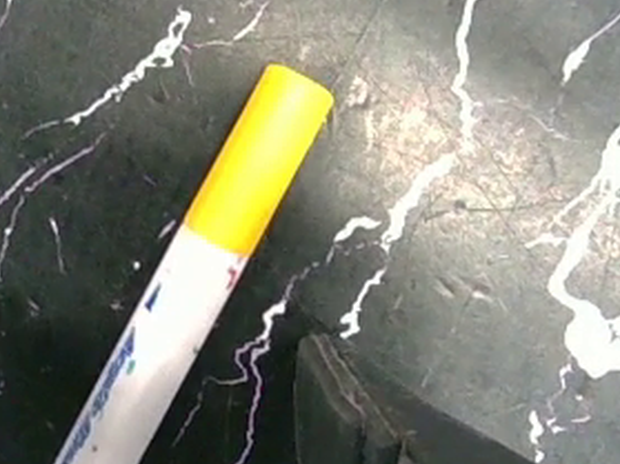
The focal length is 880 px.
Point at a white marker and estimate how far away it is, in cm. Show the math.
Position in the image: (265, 149)
Edge pixels: (107, 367), (170, 401)
Apparent size = √((170 - 107)² + (401 - 367)²) = 72 px
Physical size ≈ 1.2 cm
Depth = focal length × physical size / apparent size = 880 × 1.2 / 72 = 14.7 cm
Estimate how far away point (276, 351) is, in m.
0.15
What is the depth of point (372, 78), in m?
0.15
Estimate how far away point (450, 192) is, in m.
0.15
